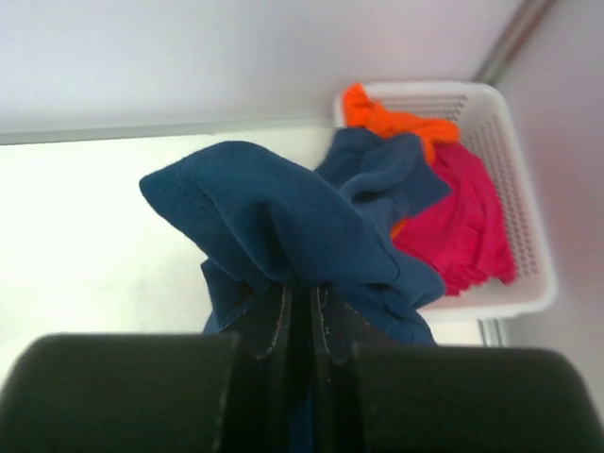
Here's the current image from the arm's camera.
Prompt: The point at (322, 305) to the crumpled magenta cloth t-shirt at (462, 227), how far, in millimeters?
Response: 491

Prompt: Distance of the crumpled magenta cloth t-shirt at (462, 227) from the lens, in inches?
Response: 21.0

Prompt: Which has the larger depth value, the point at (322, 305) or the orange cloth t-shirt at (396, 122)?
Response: orange cloth t-shirt at (396, 122)

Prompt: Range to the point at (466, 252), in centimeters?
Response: 53.1

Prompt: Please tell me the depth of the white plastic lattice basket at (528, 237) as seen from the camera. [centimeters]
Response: 51.6

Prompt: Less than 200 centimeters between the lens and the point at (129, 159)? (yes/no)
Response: Yes

